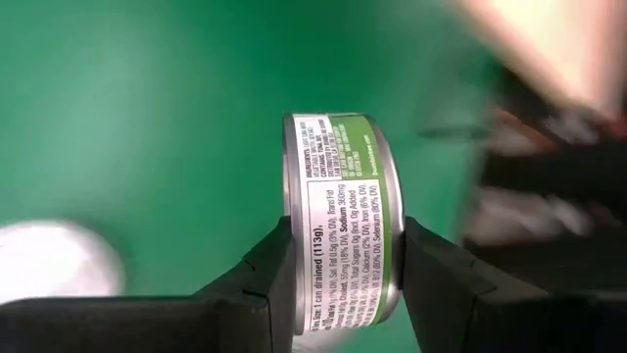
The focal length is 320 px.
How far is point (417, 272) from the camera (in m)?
0.08
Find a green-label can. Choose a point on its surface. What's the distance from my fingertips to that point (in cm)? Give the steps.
Where the fingertips would meet: at (346, 235), depth: about 11.0 cm
Green-label can: at (343, 200), depth: about 9.0 cm
Ahead = object depth - fingertip depth = 9.0 - 11.0 = -2.0 cm
Right of the fingertips: about -0.3 cm
Down from the fingertips: about -1.3 cm
Distance = sqrt(ahead^2 + right^2 + down^2) = sqrt((-2.0)^2 + (-0.3)^2 + (-1.3)^2) = 2.4 cm
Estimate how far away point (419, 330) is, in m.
0.08
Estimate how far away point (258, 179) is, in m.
0.26
